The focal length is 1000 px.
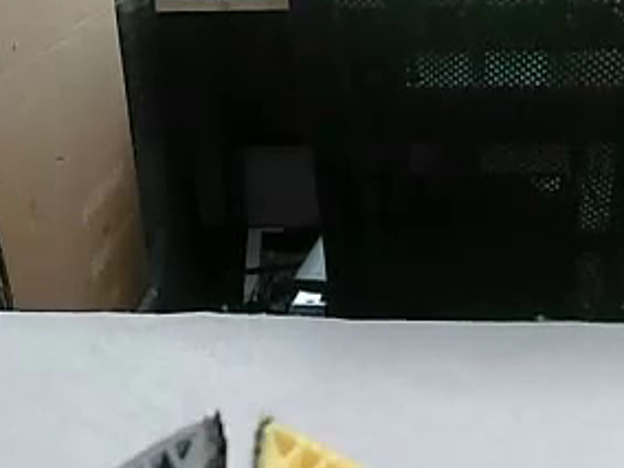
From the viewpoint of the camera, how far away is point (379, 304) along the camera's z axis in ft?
2.443

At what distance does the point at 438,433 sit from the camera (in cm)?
40.3

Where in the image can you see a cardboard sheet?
[38,67]

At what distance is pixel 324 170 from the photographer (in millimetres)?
701

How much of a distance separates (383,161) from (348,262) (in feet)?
0.284

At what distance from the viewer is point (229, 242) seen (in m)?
1.724

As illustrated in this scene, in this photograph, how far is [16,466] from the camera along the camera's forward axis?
0.388m

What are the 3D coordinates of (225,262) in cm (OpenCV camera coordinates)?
(-15.0, 5.0, 171.0)

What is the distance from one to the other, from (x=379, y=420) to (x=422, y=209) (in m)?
0.314

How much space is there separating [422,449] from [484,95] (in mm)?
335

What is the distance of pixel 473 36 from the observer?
2.125 feet

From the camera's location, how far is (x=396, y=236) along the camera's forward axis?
71.6cm

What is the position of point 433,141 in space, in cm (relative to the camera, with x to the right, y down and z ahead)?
(8.4, -6.4, 68.5)

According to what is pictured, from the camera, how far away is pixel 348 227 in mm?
720

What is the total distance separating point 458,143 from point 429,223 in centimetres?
6.2
